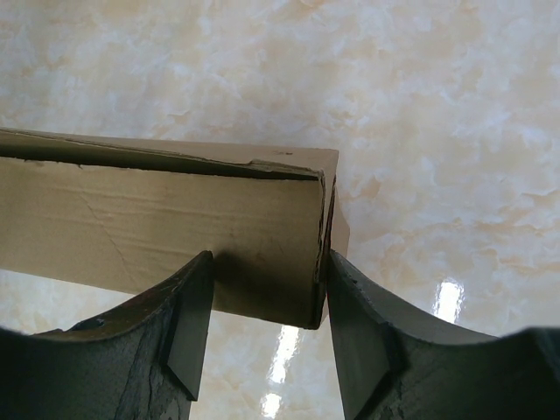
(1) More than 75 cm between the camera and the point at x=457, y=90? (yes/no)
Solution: no
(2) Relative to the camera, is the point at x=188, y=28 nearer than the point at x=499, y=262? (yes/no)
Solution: no
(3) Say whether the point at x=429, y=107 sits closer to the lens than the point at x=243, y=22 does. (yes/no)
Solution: yes
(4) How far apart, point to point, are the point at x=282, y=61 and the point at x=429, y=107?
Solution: approximately 15.2 cm
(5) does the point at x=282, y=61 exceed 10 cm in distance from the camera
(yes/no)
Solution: yes
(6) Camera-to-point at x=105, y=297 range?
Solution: approximately 36.2 cm
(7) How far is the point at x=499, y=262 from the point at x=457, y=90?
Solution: approximately 15.7 cm
